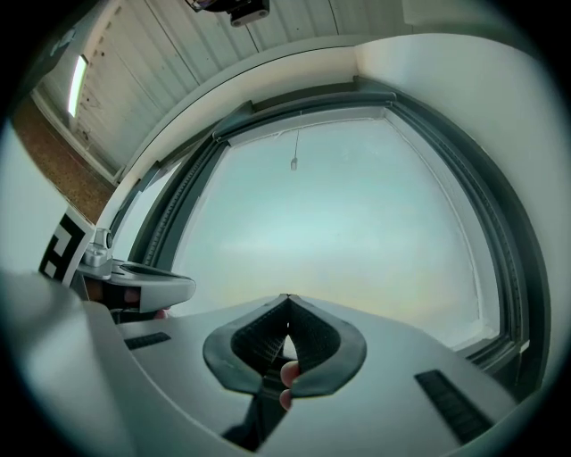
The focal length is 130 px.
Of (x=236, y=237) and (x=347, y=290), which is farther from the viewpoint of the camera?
(x=236, y=237)

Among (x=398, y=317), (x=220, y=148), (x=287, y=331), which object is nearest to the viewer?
(x=287, y=331)

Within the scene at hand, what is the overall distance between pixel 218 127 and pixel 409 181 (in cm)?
88.0

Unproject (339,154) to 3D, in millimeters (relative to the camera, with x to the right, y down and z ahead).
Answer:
(154, -219, 355)

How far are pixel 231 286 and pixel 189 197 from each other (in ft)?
1.220

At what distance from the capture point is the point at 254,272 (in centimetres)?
25.5

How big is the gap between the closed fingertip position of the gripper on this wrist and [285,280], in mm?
131

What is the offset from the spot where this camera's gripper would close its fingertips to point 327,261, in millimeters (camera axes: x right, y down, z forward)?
(78, 3, 120)

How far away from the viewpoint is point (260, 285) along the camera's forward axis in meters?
0.239

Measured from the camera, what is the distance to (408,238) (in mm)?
198

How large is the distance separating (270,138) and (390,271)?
0.640 metres

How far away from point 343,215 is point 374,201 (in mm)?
77

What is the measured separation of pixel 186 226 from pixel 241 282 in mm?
318

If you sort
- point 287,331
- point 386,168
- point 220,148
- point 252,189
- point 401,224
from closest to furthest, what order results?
point 287,331
point 401,224
point 386,168
point 252,189
point 220,148

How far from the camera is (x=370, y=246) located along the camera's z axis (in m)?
0.215

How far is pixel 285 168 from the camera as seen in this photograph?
390 mm

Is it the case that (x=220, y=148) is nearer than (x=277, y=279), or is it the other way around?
(x=277, y=279)

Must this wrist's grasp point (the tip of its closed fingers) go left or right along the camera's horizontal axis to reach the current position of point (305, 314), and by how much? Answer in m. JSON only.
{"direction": "right", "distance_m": 0.020}

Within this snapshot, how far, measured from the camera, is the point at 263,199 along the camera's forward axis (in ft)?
1.142

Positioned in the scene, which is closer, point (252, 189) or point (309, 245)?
point (309, 245)

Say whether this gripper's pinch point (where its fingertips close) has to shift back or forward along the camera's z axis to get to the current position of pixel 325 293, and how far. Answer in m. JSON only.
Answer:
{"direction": "forward", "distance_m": 0.095}

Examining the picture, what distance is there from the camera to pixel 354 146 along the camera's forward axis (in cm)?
35.6

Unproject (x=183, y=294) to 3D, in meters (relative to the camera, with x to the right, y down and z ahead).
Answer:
(-0.109, 0.069, 0.112)

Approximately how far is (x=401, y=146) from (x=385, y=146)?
0.054m

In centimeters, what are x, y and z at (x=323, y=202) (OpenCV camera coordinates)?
(8.0, -5.9, 29.0)

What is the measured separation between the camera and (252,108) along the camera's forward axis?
924 mm

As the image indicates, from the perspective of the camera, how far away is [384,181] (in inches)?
10.56
